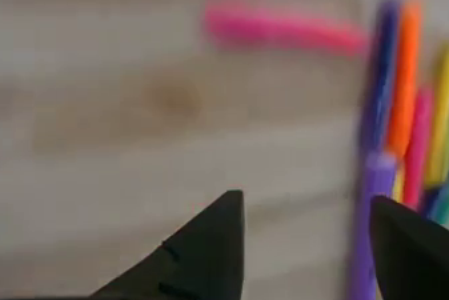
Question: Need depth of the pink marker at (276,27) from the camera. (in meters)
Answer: 0.205 m.

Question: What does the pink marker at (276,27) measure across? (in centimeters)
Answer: About 1.8 cm.

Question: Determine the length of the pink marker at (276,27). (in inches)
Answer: That's around 3.3 in.

